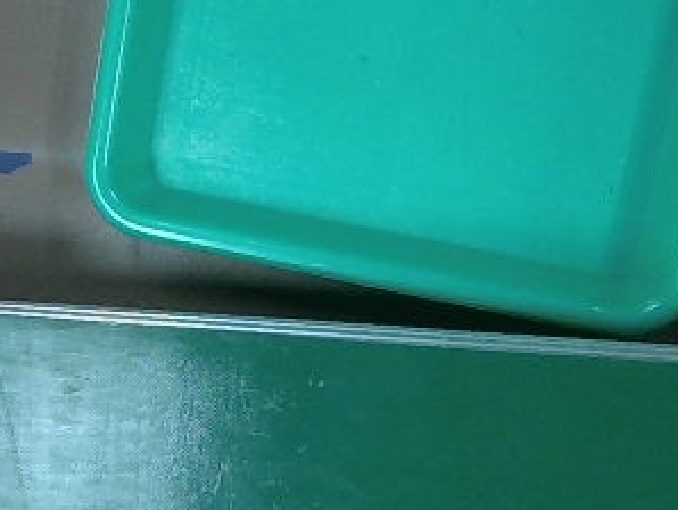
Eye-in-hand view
As for pixel (x=58, y=388) and pixel (x=14, y=85), the farther away is pixel (x=14, y=85).
The photo places pixel (x=392, y=479) at a depth of 39 centimetres.
Measured point to point, pixel (x=69, y=140) and pixel (x=255, y=486) are 18 centimetres apart.
The estimated depth of pixel (x=255, y=486) from the camera is 40 centimetres.
Pixel (x=69, y=140) appears at a camera distance of 46 centimetres.
The estimated distance from pixel (x=14, y=85) to pixel (x=513, y=276) is 23 centimetres.
In camera coordinates, pixel (x=513, y=276) has a depth of 43 centimetres.
In this image, the depth of pixel (x=189, y=208) is roughly 45 centimetres.
